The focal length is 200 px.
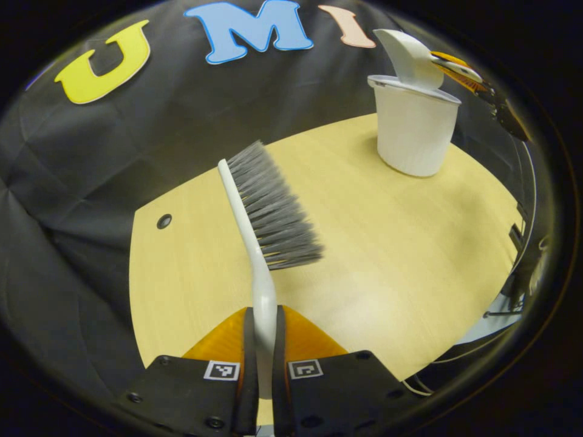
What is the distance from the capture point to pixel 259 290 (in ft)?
0.399

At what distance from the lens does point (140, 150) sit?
28.6 centimetres

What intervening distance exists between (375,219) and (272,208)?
18.9cm

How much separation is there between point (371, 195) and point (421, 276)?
0.545ft

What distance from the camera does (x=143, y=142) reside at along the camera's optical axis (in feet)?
0.915

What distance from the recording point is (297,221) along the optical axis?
0.484 feet

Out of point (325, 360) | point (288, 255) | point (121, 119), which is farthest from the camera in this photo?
point (121, 119)

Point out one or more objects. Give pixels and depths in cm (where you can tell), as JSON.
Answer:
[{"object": "garbage bin", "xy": [412, 130]}, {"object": "pale wooden tabletop", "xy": [388, 255], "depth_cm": 23.8}, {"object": "small broom", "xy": [262, 224], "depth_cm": 14.8}, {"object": "dustpan", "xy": [407, 57]}]

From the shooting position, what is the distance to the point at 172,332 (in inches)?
8.15

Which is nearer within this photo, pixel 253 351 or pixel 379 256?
pixel 253 351

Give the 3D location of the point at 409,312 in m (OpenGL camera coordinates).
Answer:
(0.152, -0.128, -0.182)

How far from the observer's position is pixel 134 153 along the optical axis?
0.928 ft

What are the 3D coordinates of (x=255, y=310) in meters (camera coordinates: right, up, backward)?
(-0.022, -0.069, -0.114)

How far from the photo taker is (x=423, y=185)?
0.958 ft

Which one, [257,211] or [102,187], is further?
[102,187]

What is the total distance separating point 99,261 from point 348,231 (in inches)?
23.34

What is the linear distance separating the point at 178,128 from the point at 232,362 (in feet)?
1.369

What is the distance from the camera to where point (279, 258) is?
0.462 ft
